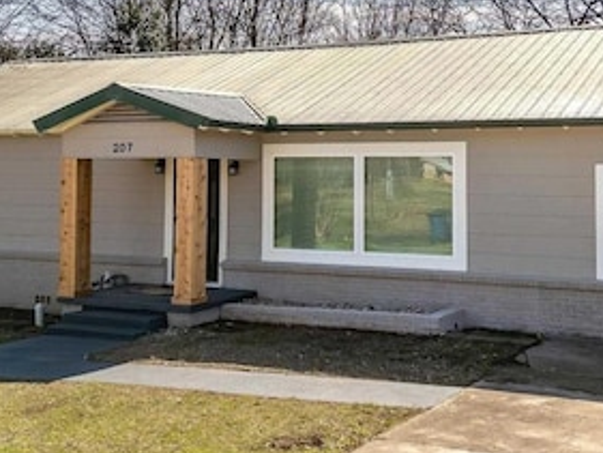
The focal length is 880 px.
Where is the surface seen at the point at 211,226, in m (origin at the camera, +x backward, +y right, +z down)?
(-13.00, -1.29, -0.02)

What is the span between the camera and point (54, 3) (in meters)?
28.0

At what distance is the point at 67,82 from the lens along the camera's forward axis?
53.0 ft

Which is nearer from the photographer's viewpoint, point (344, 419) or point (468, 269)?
point (344, 419)

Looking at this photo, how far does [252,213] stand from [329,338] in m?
2.51

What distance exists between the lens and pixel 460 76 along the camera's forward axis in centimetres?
1226

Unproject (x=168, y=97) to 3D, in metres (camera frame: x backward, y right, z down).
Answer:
(-11.35, -1.70, -1.67)

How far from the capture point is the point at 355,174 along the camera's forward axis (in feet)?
38.8

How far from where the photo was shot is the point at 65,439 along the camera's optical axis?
6.97 metres

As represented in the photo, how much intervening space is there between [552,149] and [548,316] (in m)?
2.03

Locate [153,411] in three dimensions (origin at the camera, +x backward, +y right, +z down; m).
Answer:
(-7.78, -1.24, 1.55)

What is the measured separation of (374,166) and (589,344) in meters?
3.59

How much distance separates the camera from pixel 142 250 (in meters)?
13.5

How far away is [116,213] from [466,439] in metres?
8.29

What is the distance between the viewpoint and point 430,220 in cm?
1136

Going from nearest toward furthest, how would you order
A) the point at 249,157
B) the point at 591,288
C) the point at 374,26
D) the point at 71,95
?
the point at 591,288 → the point at 249,157 → the point at 71,95 → the point at 374,26

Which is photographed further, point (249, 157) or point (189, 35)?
point (189, 35)

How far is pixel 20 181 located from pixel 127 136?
328 centimetres

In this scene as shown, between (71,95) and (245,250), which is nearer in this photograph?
(245,250)

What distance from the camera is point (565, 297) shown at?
1049 centimetres

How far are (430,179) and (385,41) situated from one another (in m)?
4.55

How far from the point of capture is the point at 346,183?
11909 mm

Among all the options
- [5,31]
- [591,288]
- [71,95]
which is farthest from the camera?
[5,31]
